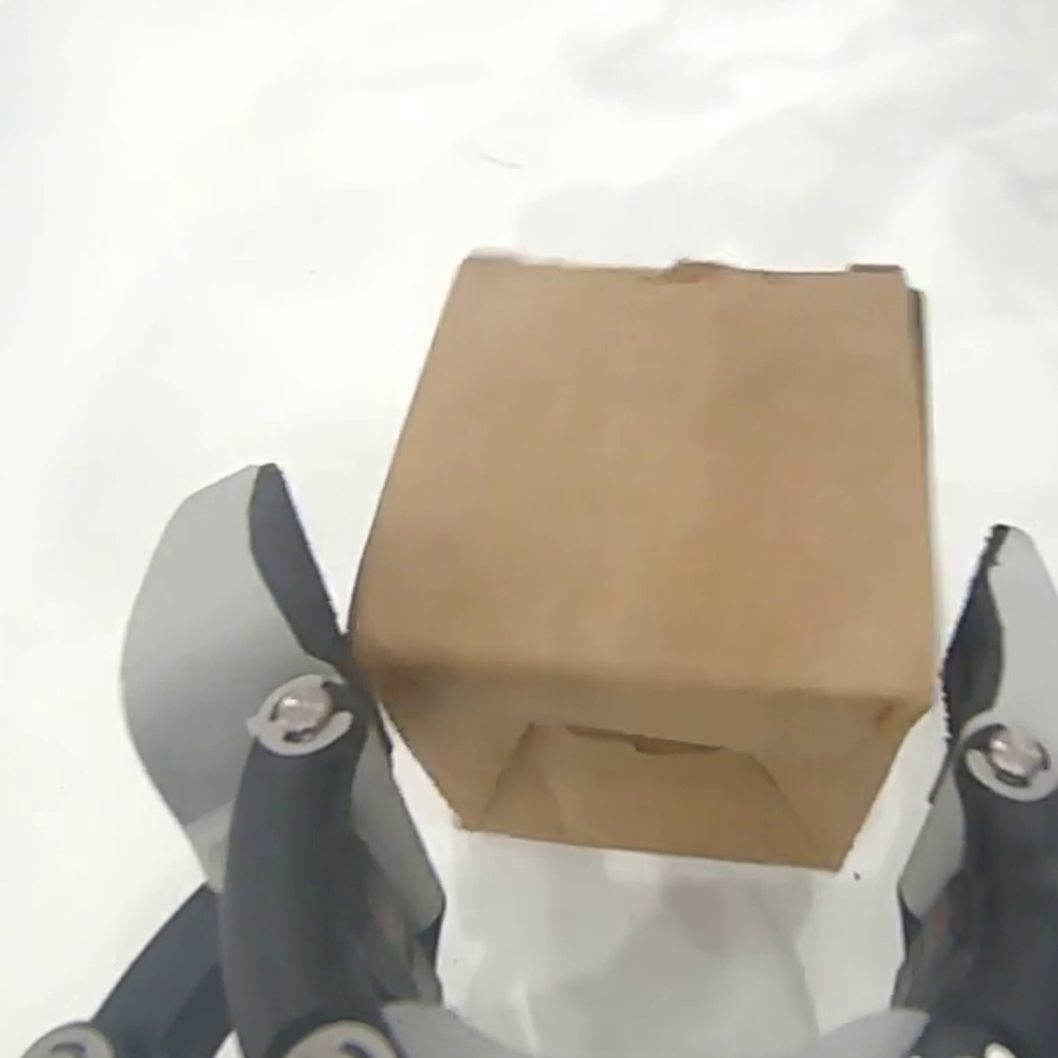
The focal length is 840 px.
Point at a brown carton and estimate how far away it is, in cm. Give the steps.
Location: (647, 572)
Endpoints: (364, 552), (931, 571)
Size in the image = √((931 − 364)² + (571 − 552)²) = 567 px
True size ≈ 7.1 cm
Depth = focal length × true size / size in the image = 840 × 7.1 / 567 = 10.5 cm
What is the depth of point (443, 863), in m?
0.175
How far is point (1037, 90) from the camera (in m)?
0.302
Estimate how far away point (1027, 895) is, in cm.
7.6
